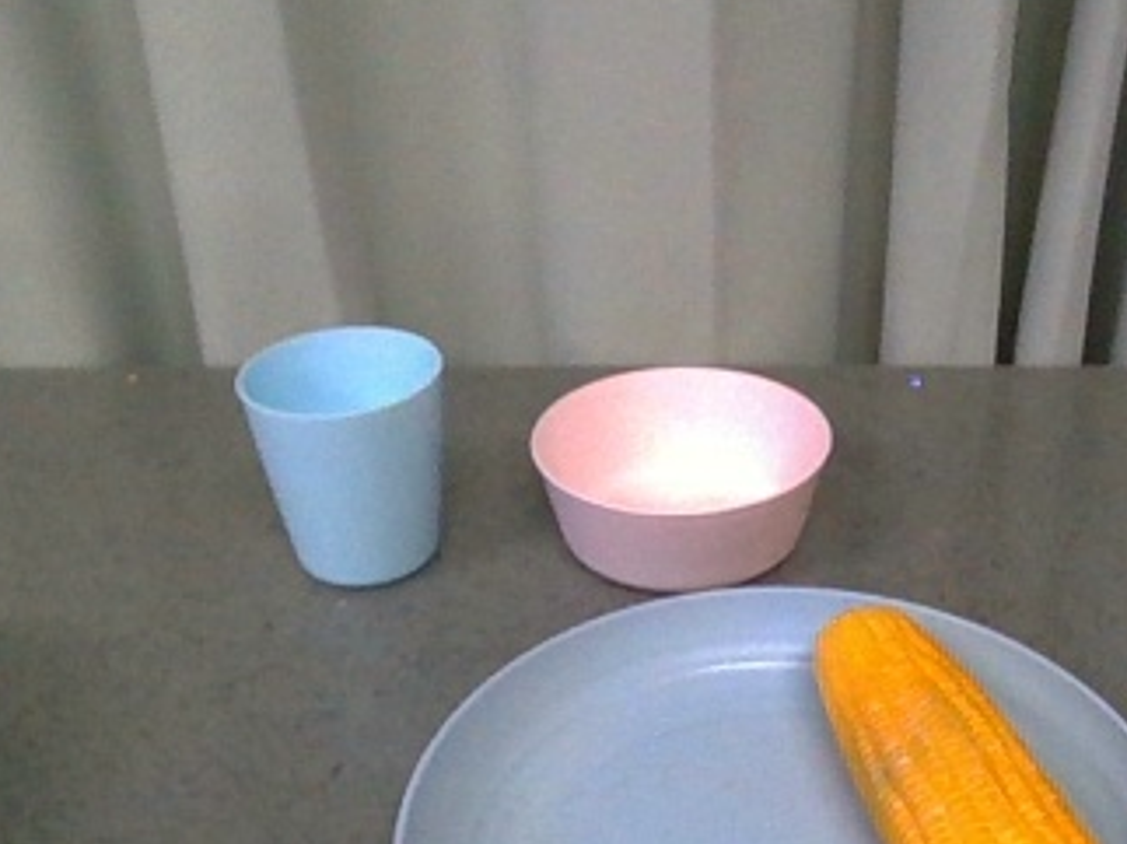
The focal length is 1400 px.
[request] To push the cup off the farther of the photo's left and right edges, which side of it do I poke, right or left?
a: left
b: right
[reply] a
[request] If the robot kept only the left half of the image, would the cup still be visible?
a: no
b: yes
[reply] b
